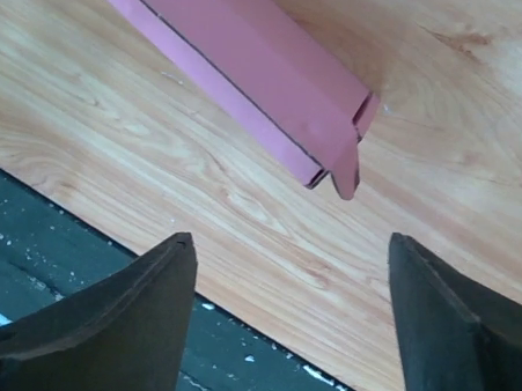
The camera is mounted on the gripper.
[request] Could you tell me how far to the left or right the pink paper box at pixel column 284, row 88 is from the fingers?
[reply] Should be 0.004 metres to the right.
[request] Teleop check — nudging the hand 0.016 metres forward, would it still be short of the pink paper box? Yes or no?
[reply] Yes.
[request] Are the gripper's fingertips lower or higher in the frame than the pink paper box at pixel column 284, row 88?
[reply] In the frame, the gripper's fingertips appear lower than the pink paper box at pixel column 284, row 88.
